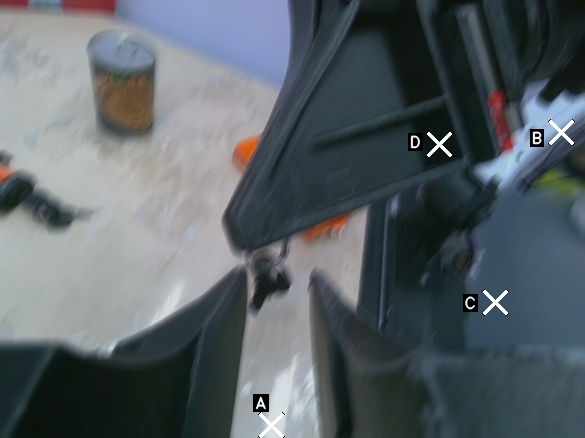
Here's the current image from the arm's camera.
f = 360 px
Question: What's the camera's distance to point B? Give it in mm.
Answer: Estimated at 387 mm.

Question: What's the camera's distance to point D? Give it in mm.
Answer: Approximately 121 mm.

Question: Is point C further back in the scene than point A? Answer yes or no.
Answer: yes

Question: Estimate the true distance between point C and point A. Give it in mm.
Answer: approx 373 mm

